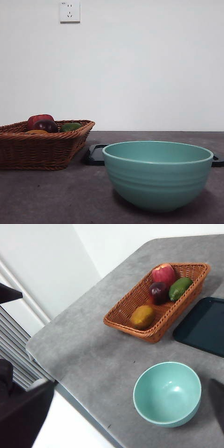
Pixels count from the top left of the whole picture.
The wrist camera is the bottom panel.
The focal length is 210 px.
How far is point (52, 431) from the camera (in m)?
0.465
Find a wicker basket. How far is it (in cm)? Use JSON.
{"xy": [157, 303], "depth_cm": 61.6}
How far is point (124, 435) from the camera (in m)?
0.394
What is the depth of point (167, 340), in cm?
52.1
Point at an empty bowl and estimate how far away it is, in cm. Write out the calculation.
Location: (167, 393)
Opposite edges: (167, 361), (167, 427)
Span in the image = 427 - 361 = 66 px
Physical span ~ 11.8 cm
Depth = focal length * physical span / span in the image = 210 * 11.8 / 66 = 37.5 cm
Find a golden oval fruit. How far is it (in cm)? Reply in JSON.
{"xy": [141, 316], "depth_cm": 54.5}
